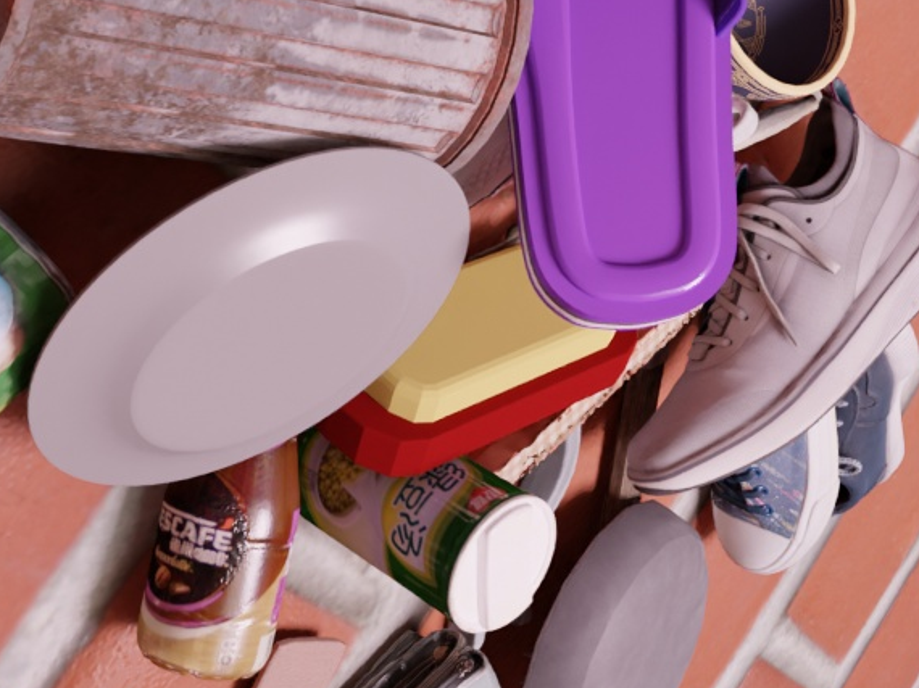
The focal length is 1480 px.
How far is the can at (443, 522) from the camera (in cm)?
68.7
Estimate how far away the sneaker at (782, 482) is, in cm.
94.5
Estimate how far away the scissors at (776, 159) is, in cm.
77.0
